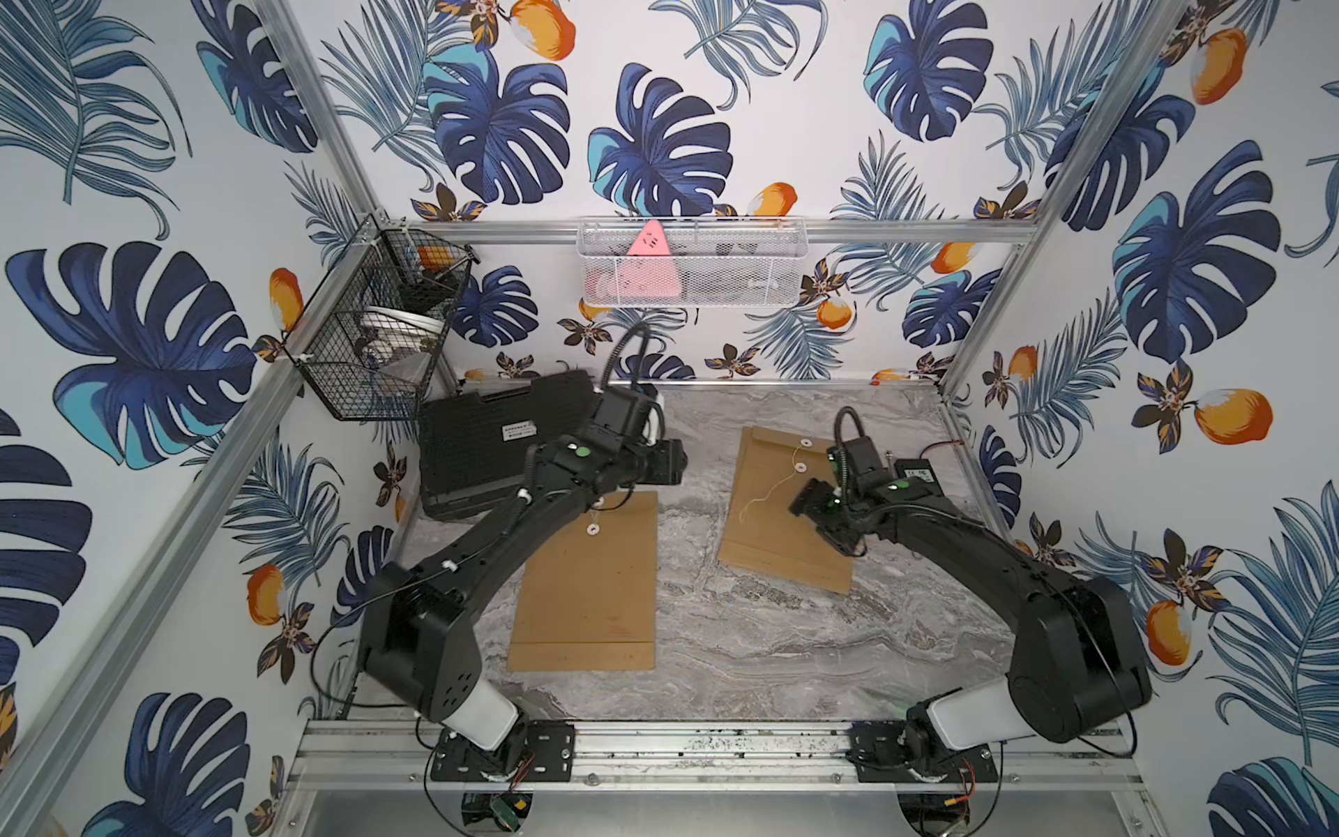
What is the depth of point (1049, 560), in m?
0.939
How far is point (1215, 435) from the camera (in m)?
0.642
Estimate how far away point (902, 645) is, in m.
0.866
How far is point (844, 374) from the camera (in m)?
1.281
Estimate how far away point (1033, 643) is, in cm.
44.7
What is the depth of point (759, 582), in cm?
93.2
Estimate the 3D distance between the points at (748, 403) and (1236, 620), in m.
0.829
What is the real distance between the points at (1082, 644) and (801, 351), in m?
0.838
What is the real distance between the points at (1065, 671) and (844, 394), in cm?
86.1
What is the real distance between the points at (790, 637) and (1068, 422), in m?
0.602
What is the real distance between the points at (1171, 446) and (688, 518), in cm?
72.7
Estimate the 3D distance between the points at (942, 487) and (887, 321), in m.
0.375
